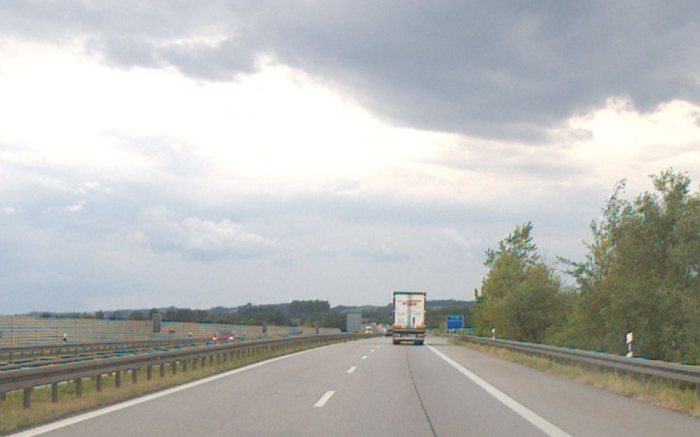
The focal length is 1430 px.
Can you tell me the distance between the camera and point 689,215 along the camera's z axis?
45263mm

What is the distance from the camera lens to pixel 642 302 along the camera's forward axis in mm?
45074

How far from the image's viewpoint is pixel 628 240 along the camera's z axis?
46047 mm

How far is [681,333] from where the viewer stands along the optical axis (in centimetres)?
4306

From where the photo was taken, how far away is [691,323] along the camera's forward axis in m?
43.1

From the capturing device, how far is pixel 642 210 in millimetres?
46749

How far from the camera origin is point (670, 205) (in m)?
46.6

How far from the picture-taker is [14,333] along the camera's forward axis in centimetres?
7796
